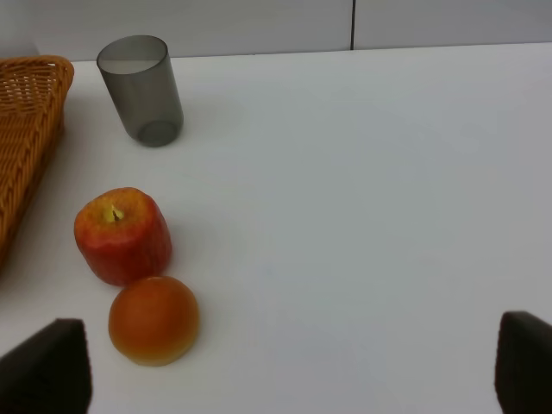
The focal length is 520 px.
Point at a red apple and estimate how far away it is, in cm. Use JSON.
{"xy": [123, 235], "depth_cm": 39.6}
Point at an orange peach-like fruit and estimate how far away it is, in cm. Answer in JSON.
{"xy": [153, 320], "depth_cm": 36.7}
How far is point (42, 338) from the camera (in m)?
0.100
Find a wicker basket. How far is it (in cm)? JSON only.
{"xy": [26, 147], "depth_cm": 46.7}
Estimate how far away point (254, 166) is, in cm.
52.3
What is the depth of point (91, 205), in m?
0.413
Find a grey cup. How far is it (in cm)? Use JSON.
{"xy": [140, 89], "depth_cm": 49.2}
